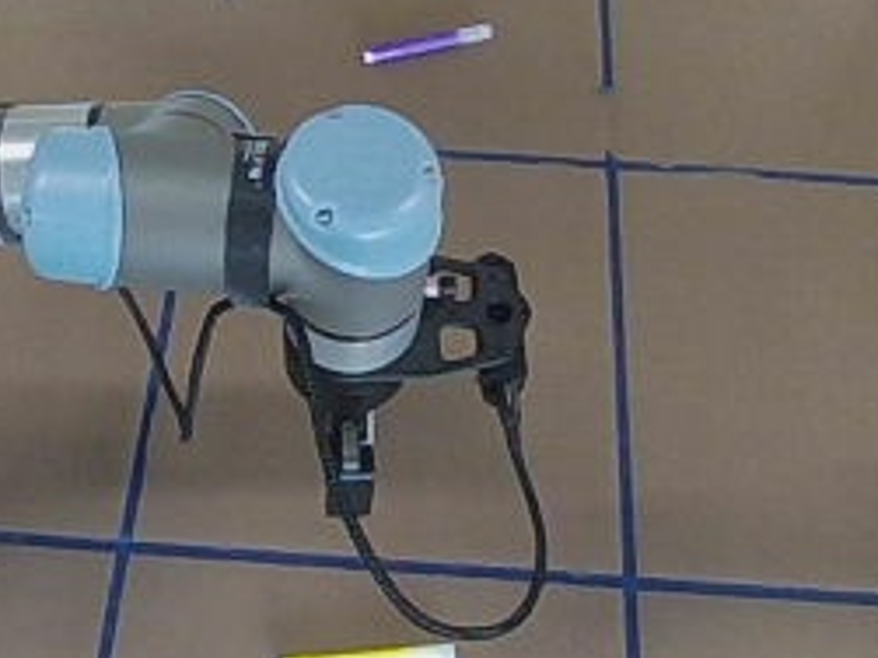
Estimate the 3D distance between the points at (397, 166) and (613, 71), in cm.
77.5
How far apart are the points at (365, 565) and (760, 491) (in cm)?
32.8
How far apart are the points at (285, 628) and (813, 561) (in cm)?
41.9
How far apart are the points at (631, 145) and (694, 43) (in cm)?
15.2
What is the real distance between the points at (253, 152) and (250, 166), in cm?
0.8
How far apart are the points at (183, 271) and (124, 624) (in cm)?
49.7
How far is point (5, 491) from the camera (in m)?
1.051
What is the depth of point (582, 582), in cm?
100.7
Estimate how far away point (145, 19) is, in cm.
134.9
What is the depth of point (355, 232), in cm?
56.5
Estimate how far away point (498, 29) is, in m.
1.334
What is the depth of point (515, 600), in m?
1.001
